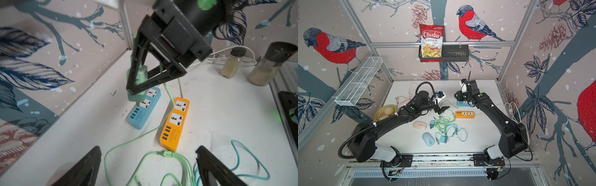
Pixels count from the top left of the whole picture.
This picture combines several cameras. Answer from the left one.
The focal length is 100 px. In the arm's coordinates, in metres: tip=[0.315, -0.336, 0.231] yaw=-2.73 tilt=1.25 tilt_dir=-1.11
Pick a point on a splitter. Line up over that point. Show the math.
Splitter: pixel (167, 154)
Spot straight below the gripper: (162, 181)
Gap right in the picture ≈ 0.018 m
Gap up in the picture ≈ 0.051 m
Picture right, in the arm's axes = (cos(yaw), sin(yaw)) = (cos(-2.73), sin(-2.73)) = (-0.916, -0.400)
Picture up, in the arm's axes = (-sin(yaw), cos(yaw)) = (0.400, -0.916)
Move = gap right * picture right + gap up * picture up = 0.018 * (-0.916, -0.400) + 0.051 * (0.400, -0.916) = (0.004, -0.054) m
New position = tip + move = (0.315, -0.336) + (0.004, -0.054) = (0.319, -0.390) m
Distance to move = sqrt(0.004^2 + (-0.054)^2) = 0.054 m
Lined up before the move (within 0.02 m)? 0.054 >= 0.02, so no
